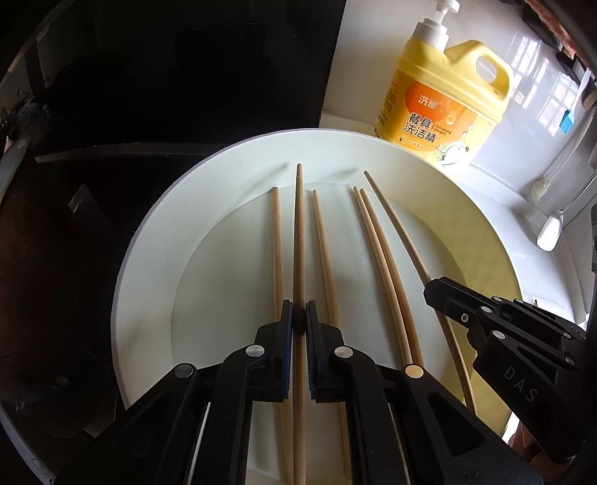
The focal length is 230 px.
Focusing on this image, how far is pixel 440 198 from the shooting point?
0.184 meters

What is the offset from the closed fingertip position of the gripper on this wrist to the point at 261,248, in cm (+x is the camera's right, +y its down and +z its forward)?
(-2.8, -3.6, 4.1)

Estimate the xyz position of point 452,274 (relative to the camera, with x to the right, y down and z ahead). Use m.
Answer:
(0.150, 0.024, 0.186)

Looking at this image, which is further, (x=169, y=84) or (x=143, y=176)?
(x=143, y=176)

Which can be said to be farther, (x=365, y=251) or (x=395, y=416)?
(x=365, y=251)

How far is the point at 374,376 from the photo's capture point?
0.064 m

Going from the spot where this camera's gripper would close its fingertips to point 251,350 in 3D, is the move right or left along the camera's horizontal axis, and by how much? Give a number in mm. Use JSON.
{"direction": "left", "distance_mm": 17}

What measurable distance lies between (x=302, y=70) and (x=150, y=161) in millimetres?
219

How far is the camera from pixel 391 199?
0.215 meters

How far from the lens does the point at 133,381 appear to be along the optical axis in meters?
0.074

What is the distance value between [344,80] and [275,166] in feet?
0.579

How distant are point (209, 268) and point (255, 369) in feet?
0.342

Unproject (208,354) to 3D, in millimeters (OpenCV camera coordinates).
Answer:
(-59, 68, 129)

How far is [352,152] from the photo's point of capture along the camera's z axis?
0.186 metres

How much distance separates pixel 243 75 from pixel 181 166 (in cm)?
13.0

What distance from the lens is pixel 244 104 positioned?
7.94 inches

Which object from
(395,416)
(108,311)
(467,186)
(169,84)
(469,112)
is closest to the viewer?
(395,416)

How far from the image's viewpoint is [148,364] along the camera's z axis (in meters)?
0.093

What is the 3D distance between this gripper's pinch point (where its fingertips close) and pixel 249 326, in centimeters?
3.8

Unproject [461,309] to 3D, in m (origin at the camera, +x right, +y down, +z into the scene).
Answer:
(0.091, 0.033, 0.101)

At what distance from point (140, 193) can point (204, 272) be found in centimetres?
15.2

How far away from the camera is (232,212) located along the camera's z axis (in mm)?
184

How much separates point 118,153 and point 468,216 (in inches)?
17.87

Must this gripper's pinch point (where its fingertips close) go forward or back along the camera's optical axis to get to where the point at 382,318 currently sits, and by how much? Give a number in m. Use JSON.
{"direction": "forward", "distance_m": 0.026}

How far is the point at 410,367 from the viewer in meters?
0.067

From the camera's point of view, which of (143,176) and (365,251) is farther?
(143,176)

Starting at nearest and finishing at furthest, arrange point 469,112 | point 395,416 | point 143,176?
point 395,416 < point 469,112 < point 143,176
